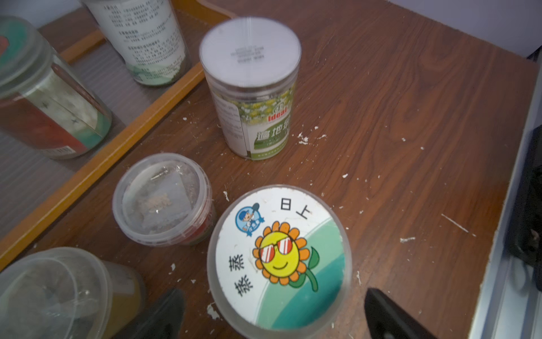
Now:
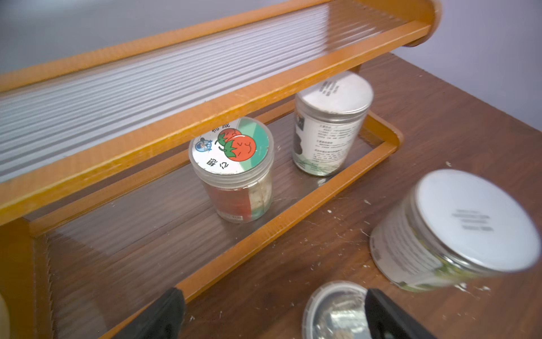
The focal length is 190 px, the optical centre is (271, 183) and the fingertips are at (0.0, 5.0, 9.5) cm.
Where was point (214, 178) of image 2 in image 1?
out of view
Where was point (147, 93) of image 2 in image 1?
out of view
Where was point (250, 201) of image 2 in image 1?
[55, 120]
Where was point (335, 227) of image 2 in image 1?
[191, 131]
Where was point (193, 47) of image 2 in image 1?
out of view
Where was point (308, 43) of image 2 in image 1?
out of view
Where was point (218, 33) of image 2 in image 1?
out of view
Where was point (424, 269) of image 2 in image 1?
[239, 124]
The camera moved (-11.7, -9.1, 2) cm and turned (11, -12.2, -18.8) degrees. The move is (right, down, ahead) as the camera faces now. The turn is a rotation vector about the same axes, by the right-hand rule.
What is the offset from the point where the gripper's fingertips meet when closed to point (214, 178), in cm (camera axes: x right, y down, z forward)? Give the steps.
Same point in image 1: out of view, so can't triangulate
Depth ~ 17.9 cm
Right of the camera = (x - centre x) * depth / focal length = (214 - 271) * 17.9 / 190 = -5.4 cm
Down from the camera = (y - centre y) * depth / focal length = (178 - 183) * 17.9 / 190 = -0.5 cm
From the fingertips = (right, down, depth) - fingertips = (-5.4, -0.5, 17.9) - (0.0, 5.0, 9.5) = (-5.4, -5.5, 8.4) cm
If I closed now, would that point be between the fingertips? no
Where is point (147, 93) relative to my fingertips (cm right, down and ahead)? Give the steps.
Same point in image 1: out of view, so can't triangulate
Depth ~ 14.9 cm
Right of the camera ~ -9.7 cm
Down from the camera ~ -6.7 cm
From the fingertips = (right, down, depth) - fingertips = (-9.7, -6.7, 14.9) - (0.0, 5.0, 9.5) = (-9.7, -11.7, 5.4) cm
If I closed now, would that point be between the fingertips? no
